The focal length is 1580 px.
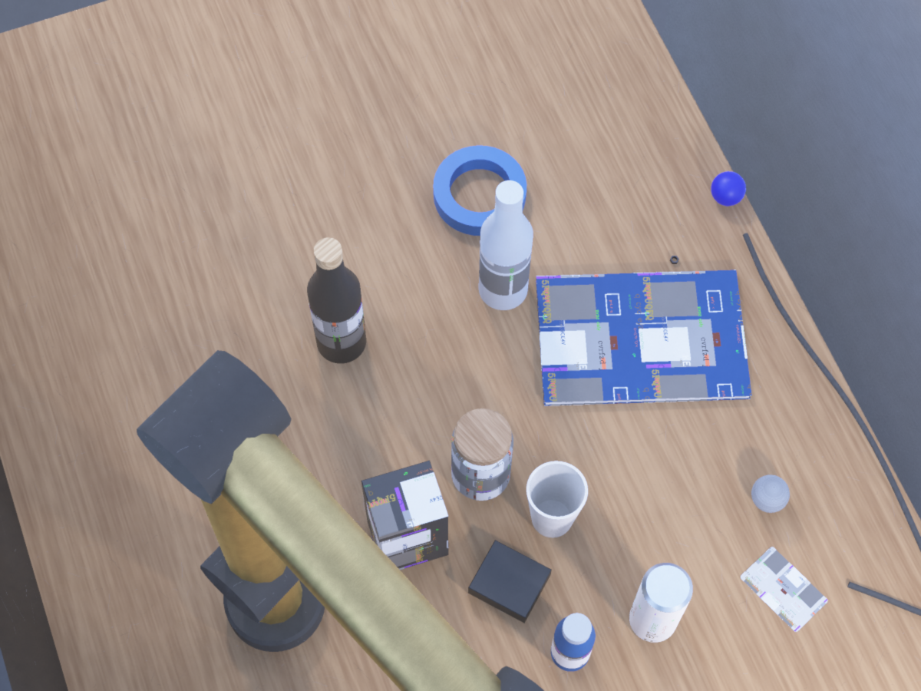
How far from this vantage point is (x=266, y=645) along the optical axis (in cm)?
171.1

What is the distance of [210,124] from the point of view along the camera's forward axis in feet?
6.636

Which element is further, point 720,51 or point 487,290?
point 720,51

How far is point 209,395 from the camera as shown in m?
1.231

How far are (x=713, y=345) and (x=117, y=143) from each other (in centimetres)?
79.1

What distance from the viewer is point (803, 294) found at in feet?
8.299

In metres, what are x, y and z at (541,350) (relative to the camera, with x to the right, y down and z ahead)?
(0.096, 0.006, 1.882)

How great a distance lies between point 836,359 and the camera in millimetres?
2488

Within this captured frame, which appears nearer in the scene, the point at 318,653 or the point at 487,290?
the point at 318,653

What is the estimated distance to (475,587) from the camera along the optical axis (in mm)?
1747

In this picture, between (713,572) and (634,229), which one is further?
(634,229)

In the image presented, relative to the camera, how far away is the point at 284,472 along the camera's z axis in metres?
1.238

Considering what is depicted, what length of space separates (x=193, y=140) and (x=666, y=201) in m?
0.605

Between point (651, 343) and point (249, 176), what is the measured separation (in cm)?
54.8

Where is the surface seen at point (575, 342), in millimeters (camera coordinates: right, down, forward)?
(137, -3, 1886)

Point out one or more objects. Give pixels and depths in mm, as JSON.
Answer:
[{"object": "bottle", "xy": [572, 643], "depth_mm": 1646}]

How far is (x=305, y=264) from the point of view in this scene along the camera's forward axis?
1940 millimetres

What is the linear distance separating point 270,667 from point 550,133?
0.759 m
